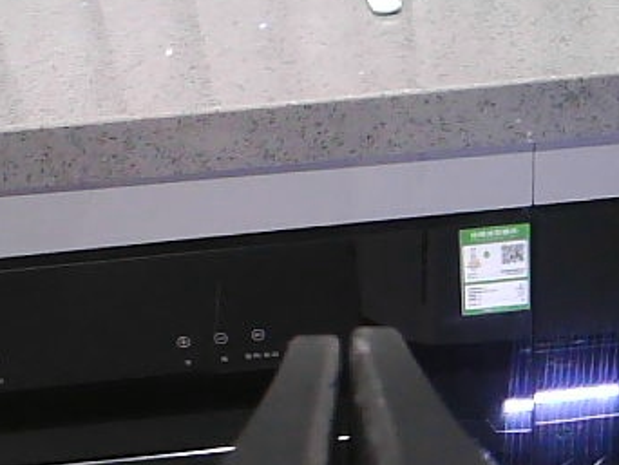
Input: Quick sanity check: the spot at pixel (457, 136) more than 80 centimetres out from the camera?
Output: Nope
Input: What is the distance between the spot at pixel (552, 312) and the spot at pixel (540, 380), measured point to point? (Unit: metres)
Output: It comes to 0.057 metres.
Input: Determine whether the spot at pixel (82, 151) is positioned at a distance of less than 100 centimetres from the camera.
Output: Yep
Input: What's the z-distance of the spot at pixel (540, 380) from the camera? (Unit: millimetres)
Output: Estimated at 624 millimetres.
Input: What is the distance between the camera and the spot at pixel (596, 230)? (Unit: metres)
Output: Around 0.564 metres.
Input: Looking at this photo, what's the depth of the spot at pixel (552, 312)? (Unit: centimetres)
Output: The camera is 59.5 centimetres from the spot at pixel (552, 312).
